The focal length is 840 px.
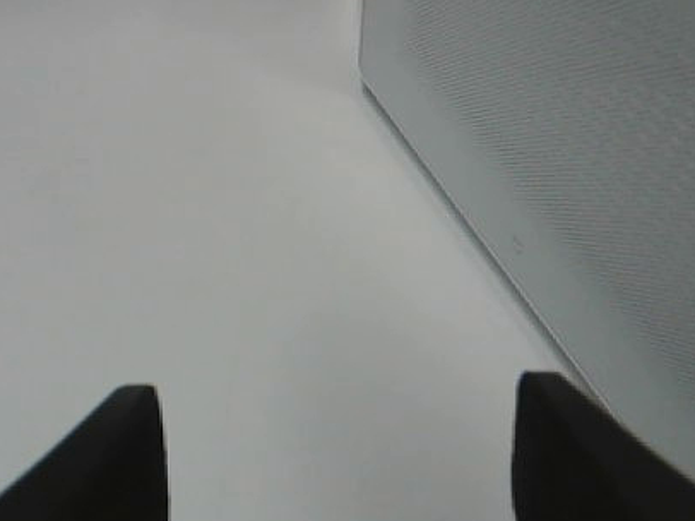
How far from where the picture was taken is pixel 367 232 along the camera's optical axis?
1.560 ft

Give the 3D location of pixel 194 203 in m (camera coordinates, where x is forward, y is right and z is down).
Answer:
(0.486, -0.088, -0.033)

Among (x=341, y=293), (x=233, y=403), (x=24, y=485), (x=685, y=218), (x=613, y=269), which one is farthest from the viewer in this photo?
(x=341, y=293)

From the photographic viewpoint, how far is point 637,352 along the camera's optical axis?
1.183 ft

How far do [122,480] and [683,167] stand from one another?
25.2 centimetres

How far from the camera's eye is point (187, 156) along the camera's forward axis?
0.511m

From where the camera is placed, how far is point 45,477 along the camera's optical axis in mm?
92

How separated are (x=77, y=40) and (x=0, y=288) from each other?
0.215 meters

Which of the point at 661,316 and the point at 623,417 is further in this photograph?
the point at 623,417

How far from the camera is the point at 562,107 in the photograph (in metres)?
0.355

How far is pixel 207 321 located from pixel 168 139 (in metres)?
0.142

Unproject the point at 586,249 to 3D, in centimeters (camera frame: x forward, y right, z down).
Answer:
(37.2, 10.5, -0.5)

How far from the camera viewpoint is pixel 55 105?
53.6 cm

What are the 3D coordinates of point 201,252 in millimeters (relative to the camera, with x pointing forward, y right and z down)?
(462, -80, -4)

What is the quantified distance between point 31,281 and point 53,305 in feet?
0.072

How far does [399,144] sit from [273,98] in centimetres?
9.1

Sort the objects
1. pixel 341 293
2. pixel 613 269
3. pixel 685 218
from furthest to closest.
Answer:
pixel 341 293 → pixel 613 269 → pixel 685 218

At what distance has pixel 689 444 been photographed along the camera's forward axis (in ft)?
1.144

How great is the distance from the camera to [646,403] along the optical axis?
368 mm

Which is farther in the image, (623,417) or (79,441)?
(623,417)

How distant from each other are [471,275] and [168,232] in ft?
0.556

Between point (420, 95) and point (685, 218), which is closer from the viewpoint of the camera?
point (685, 218)

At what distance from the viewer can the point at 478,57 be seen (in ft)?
1.331
